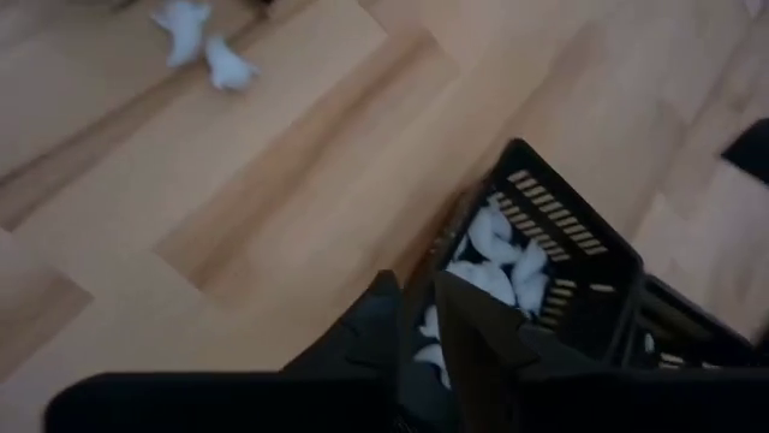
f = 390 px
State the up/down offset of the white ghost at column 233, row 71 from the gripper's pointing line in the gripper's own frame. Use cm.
5.9 up
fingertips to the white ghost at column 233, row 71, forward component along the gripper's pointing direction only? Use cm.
10.4
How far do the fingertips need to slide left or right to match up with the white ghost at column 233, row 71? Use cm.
8.5 left
